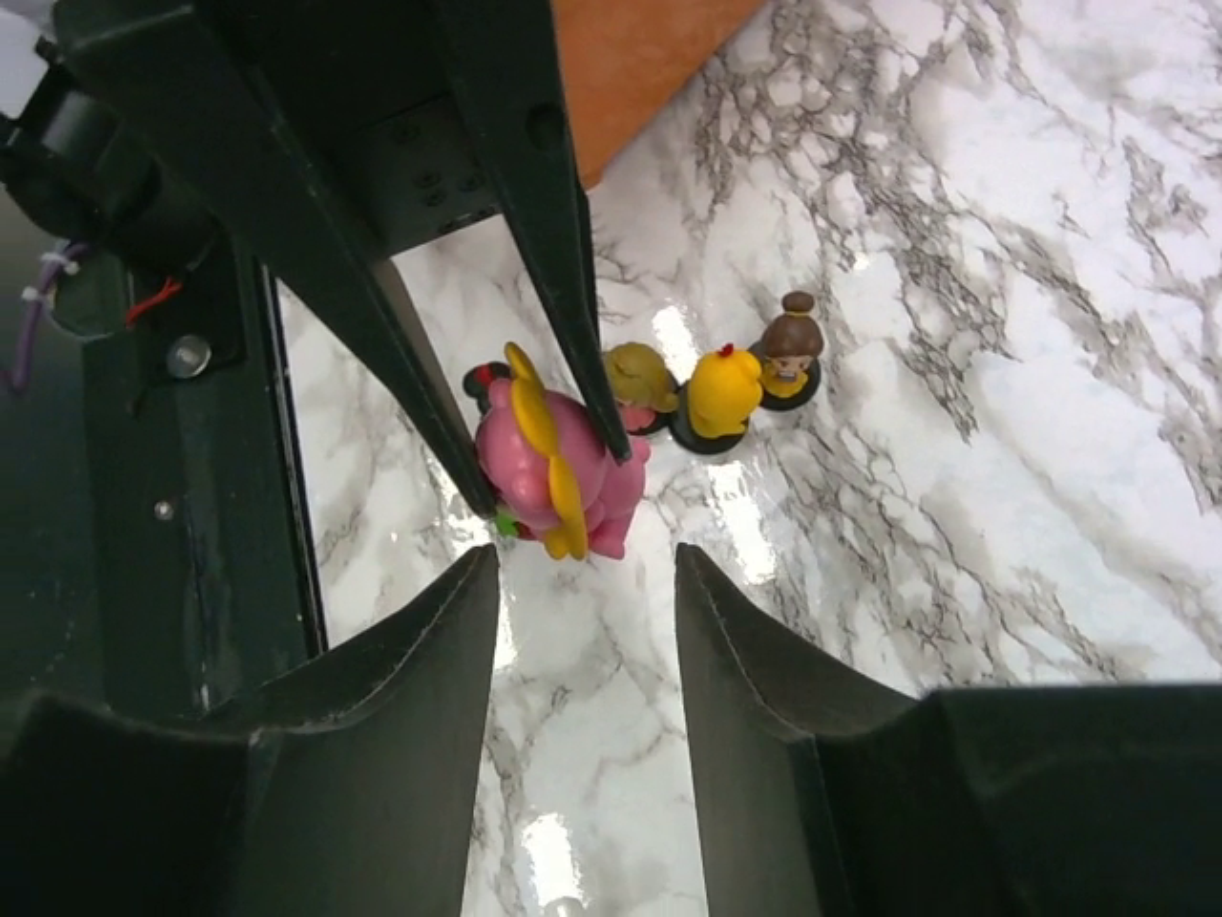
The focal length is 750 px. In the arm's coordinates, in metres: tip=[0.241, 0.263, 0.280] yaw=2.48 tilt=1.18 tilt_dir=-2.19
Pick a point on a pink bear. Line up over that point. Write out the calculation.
Pink bear: pixel (613, 488)
Where the gripper would land: (657, 648)
Offset right in the image ≈ 0.001 m
Offset up in the image ≈ 0.027 m
Image right, in the arm's axes = (cos(yaw), sin(yaw)) = (cos(2.48), sin(2.48)) = (-0.789, 0.614)
Image up, in the arm's axes = (-sin(yaw), cos(yaw)) = (-0.614, -0.789)
Move = offset right · image right + offset up · image up = 0.001 · (-0.789, 0.614) + 0.027 · (-0.614, -0.789) = (-0.017, -0.021) m
Target = tip + move = (0.241, 0.263) + (-0.017, -0.021) = (0.224, 0.242) m
Distance to move = √((-0.017)² + (-0.021)²) = 0.027 m
Lined up to begin with (within 0.02 m)? 0.027 ≥ 0.02, so no
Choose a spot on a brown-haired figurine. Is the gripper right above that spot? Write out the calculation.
Brown-haired figurine: pixel (791, 344)
Where the gripper would land: (657, 648)
Offset right in the image ≈ 0.075 m
Offset up in the image ≈ 0.145 m
Image right, in the arm's axes = (cos(yaw), sin(yaw)) = (cos(2.48), sin(2.48)) = (-0.789, 0.614)
Image up, in the arm's axes = (-sin(yaw), cos(yaw)) = (-0.614, -0.789)
Move = offset right · image right + offset up · image up = 0.075 · (-0.789, 0.614) + 0.145 · (-0.614, -0.789) = (-0.148, -0.068) m
Target = tip + move = (0.241, 0.263) + (-0.148, -0.068) = (0.093, 0.195) m
Distance to move = √((-0.148)² + (-0.068)²) = 0.163 m
Lined up (within 0.02 m)? 0.163 ≥ 0.02, so no
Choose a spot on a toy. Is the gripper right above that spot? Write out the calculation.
Toy: pixel (642, 383)
Where the gripper would land: (657, 648)
Offset right in the image ≈ -0.002 m
Offset up in the image ≈ 0.129 m
Image right, in the arm's axes = (cos(yaw), sin(yaw)) = (cos(2.48), sin(2.48)) = (-0.789, 0.614)
Image up, in the arm's axes = (-sin(yaw), cos(yaw)) = (-0.614, -0.789)
Move = offset right · image right + offset up · image up = -0.002 · (-0.789, 0.614) + 0.129 · (-0.614, -0.789) = (-0.078, -0.103) m
Target = tip + move = (0.241, 0.263) + (-0.078, -0.103) = (0.163, 0.160) m
Distance to move = √((-0.078)² + (-0.103)²) = 0.129 m
Lined up (within 0.02 m)? 0.129 ≥ 0.02, so no
